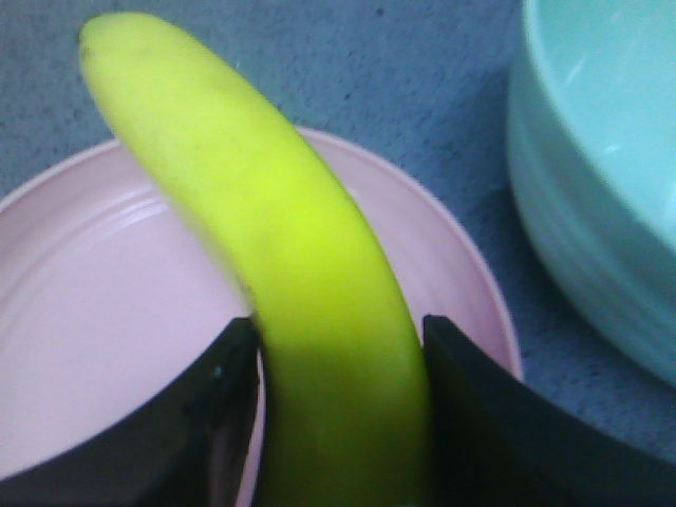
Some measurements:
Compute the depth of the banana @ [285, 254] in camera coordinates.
It's roughly 9.6 cm from the lens.
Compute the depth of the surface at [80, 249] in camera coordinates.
It's roughly 19.8 cm from the lens.
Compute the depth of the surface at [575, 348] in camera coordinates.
It's roughly 19.5 cm from the lens.
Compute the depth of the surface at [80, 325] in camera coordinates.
It's roughly 18.5 cm from the lens.
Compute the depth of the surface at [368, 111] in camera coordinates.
It's roughly 25.0 cm from the lens.
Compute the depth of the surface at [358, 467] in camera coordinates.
It's roughly 8.6 cm from the lens.
